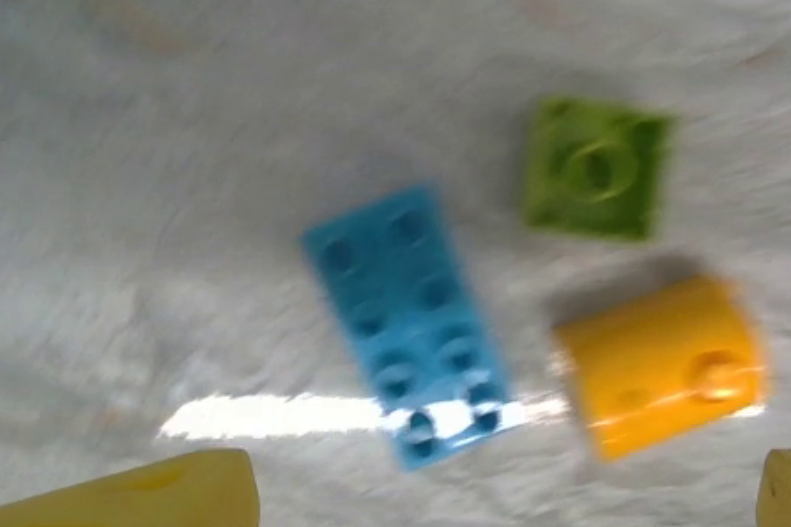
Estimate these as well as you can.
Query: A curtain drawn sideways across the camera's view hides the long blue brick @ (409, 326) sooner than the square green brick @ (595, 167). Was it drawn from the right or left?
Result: left
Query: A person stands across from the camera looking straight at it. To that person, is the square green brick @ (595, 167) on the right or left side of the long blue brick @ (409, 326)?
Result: left
